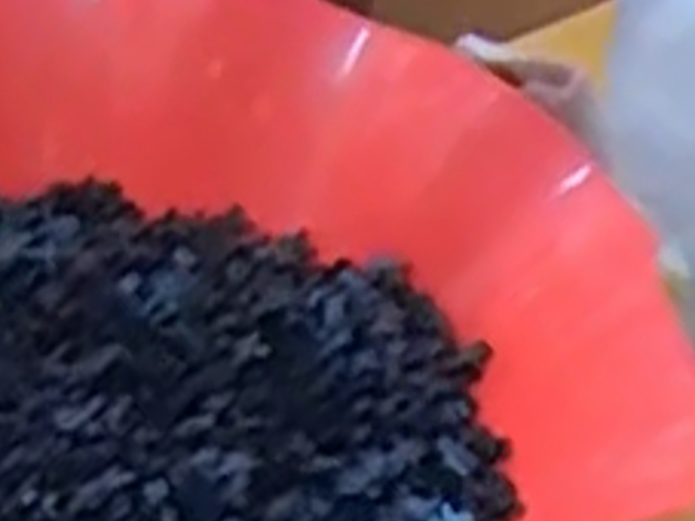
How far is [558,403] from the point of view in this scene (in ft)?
1.362

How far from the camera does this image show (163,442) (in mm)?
409

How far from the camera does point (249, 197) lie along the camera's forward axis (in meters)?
0.458

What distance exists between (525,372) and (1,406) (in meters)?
0.118

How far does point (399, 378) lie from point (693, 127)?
96 millimetres

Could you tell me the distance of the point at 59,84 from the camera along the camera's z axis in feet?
1.482

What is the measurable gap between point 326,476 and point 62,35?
12.2cm

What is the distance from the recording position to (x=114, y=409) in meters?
0.412

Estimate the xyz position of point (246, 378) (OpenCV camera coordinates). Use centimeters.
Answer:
(-2.2, 2.6, 42.1)

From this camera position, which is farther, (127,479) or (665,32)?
(665,32)

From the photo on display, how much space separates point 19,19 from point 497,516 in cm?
15.7

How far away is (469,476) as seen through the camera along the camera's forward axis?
0.410 meters

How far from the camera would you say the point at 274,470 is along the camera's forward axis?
414mm

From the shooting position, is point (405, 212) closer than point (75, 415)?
No

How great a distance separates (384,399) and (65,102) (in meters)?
0.107

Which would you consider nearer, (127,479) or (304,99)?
(127,479)

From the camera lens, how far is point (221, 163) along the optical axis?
455mm

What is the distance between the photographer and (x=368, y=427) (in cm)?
42.1

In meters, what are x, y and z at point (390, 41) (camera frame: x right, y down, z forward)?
(0.010, -0.051, 0.444)

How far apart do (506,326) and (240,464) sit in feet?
0.227

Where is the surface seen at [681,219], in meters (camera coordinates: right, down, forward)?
(0.080, -0.010, 0.466)
